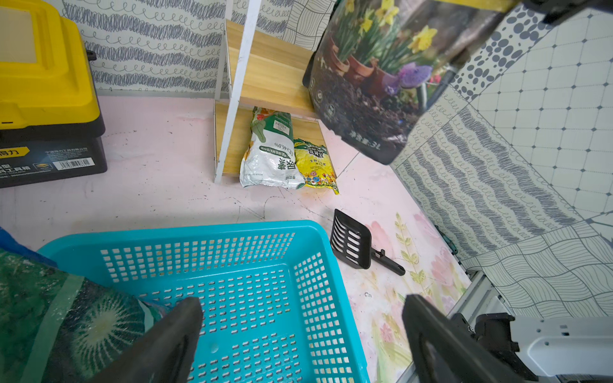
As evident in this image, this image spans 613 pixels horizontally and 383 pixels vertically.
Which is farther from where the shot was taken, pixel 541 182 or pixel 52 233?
pixel 541 182

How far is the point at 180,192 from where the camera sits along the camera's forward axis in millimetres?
410

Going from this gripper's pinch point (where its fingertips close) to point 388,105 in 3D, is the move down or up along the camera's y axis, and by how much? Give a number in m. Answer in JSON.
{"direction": "up", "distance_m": 0.148}

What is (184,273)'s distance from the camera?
1.102ft

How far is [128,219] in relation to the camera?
1.159 ft

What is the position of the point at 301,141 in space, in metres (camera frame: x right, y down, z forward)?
(-0.003, -0.109, 0.549)

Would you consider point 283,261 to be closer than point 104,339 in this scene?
No

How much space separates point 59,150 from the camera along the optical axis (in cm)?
29.9

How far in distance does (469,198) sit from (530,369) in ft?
1.393

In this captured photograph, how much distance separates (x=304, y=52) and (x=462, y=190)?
1.956 ft

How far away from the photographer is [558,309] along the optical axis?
0.541 metres

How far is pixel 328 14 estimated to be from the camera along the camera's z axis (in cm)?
58.1

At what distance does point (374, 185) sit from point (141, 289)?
1.937ft

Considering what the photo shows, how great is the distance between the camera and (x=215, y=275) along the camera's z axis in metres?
0.361

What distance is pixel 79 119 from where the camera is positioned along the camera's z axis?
267mm

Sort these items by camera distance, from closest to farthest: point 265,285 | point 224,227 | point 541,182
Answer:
point 224,227
point 265,285
point 541,182

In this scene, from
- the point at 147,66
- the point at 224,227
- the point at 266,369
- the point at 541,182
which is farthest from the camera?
the point at 541,182

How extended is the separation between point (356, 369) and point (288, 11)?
2.237 feet

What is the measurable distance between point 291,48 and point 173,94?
0.326m

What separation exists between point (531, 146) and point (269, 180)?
637mm

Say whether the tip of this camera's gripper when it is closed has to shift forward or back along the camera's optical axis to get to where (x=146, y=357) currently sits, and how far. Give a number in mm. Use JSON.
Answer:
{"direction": "back", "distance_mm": 32}

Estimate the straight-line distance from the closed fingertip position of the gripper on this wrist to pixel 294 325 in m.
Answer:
0.326

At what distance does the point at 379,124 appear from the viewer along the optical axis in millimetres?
297

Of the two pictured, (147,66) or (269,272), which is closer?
(269,272)

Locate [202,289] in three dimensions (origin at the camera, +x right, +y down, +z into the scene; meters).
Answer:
(-0.160, 0.155, 0.345)

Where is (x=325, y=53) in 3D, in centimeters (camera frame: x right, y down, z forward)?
(3.2, -17.4, 30.0)

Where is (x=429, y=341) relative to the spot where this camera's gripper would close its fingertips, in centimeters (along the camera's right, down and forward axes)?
(4.7, 0.3, -1.6)
